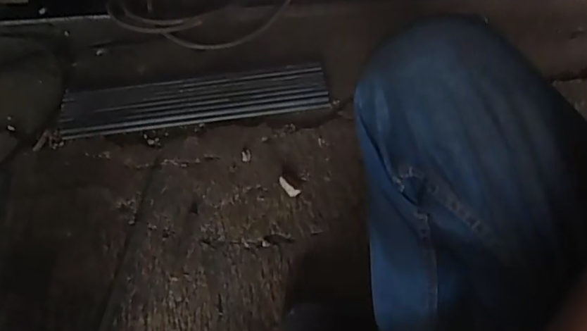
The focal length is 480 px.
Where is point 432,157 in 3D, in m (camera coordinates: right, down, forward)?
(0.095, -0.006, 0.326)

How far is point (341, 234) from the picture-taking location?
762 mm

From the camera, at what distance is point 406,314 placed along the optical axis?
1.494ft

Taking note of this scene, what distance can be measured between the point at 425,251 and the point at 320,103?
1.875 ft

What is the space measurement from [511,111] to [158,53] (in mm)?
926

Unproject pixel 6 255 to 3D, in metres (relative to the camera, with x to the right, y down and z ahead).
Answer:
(-0.447, 0.140, 0.743)

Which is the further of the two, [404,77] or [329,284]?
[329,284]

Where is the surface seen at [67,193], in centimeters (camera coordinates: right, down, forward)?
(-37.9, 4.7, 80.2)

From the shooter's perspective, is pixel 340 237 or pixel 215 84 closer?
pixel 340 237

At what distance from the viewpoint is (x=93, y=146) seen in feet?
2.85

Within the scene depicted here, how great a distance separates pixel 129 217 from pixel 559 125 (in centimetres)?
65.9

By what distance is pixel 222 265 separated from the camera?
72.7 centimetres

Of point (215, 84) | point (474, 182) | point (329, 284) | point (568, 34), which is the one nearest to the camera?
point (474, 182)

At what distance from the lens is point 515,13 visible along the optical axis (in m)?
1.12

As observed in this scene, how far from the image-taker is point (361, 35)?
1.12 m

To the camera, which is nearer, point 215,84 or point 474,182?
point 474,182

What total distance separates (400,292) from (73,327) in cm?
49.3

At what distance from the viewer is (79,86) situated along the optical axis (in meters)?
0.94

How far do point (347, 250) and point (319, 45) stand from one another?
0.57 meters

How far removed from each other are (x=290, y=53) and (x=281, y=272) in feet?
1.91

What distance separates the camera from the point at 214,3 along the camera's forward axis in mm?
1266

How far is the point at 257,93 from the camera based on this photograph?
951mm

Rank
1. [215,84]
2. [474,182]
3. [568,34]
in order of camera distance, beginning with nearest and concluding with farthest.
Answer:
1. [474,182]
2. [215,84]
3. [568,34]
